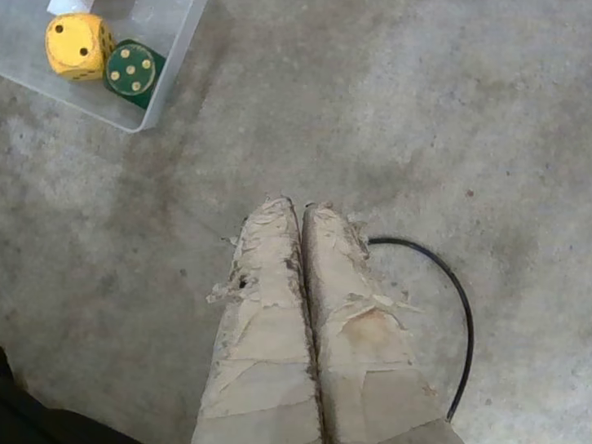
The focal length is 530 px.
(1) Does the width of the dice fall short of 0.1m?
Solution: yes
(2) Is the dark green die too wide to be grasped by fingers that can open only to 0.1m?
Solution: no
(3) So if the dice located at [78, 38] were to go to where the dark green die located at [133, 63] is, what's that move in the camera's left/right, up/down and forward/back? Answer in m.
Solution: 0.050m to the right, 0.023m down and 0.000m back
